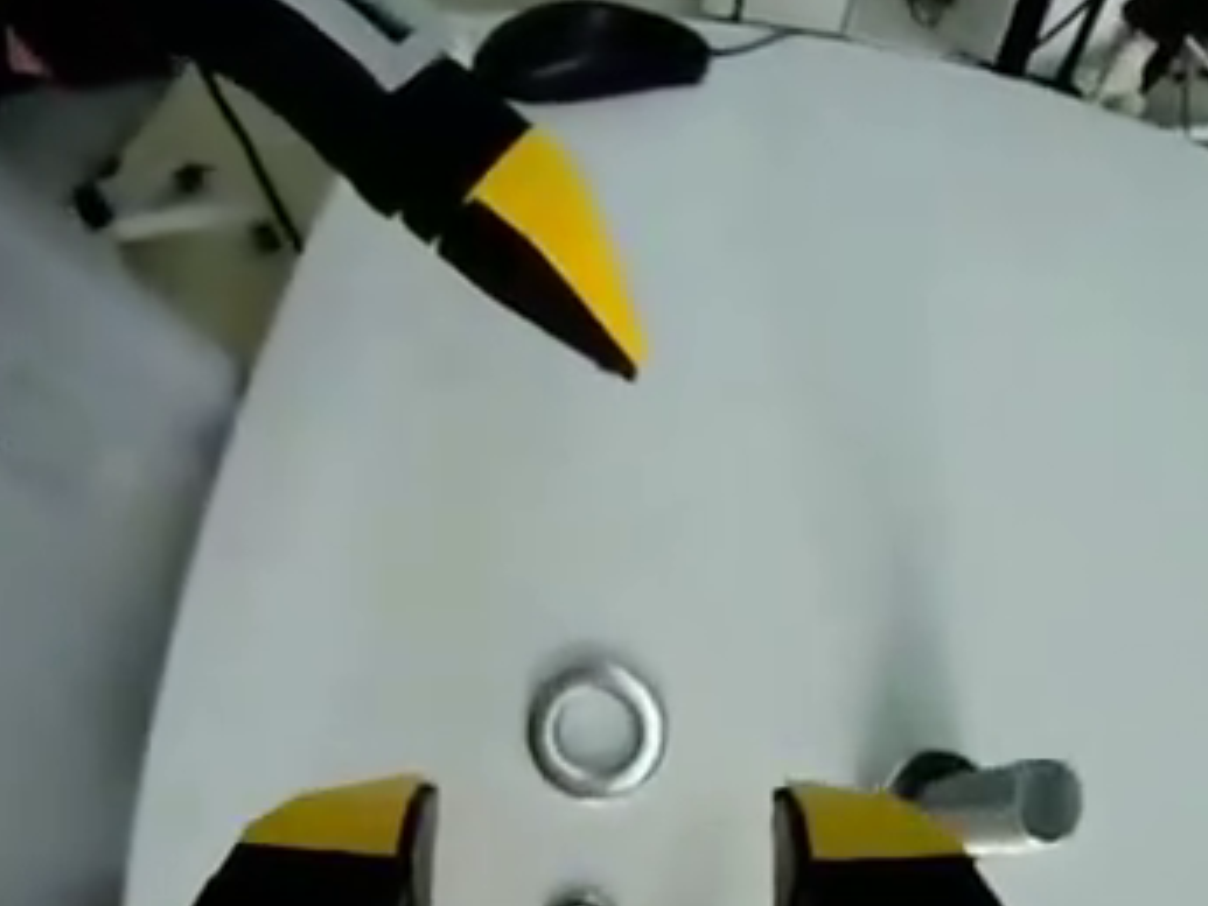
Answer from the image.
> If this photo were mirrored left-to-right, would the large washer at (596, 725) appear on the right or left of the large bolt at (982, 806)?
right
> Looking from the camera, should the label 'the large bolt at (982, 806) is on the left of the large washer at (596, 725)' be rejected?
yes
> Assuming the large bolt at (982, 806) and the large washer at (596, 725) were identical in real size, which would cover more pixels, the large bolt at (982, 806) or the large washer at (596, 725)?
the large bolt
